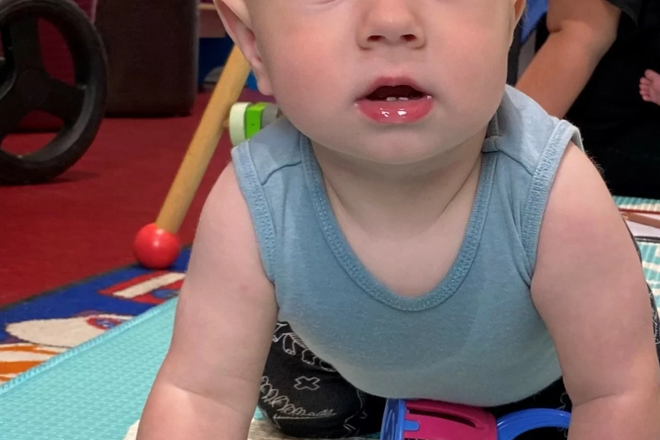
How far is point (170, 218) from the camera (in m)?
1.288
